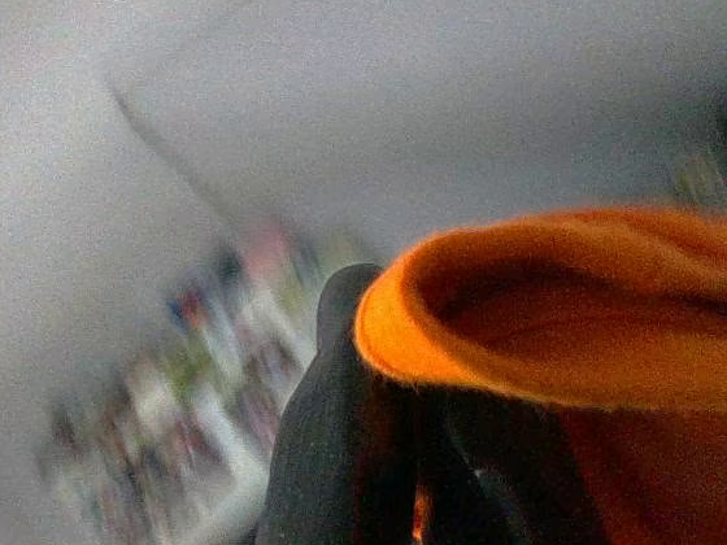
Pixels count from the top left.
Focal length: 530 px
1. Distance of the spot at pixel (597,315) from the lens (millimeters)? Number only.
62
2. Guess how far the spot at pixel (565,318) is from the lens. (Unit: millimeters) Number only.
62
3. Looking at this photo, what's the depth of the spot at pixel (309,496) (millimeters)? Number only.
57
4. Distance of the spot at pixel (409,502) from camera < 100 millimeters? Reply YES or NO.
YES
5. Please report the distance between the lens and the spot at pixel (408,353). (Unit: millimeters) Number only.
60
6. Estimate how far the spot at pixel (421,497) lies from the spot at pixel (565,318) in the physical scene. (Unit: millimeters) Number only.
28
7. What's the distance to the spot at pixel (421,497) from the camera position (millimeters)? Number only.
65
